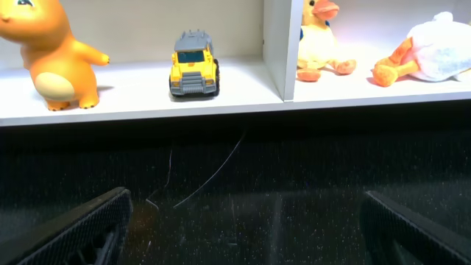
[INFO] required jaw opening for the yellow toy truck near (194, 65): 5.6 centimeters.
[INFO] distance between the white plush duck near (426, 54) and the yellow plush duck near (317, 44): 13.5 centimeters.
